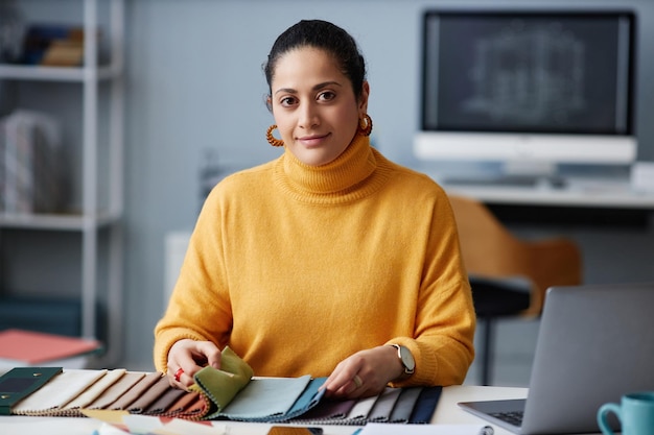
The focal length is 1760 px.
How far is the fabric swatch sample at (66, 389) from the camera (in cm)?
228.6
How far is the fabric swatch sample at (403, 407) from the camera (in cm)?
226.1
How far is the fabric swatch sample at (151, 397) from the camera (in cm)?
226.2
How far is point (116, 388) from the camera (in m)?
2.29
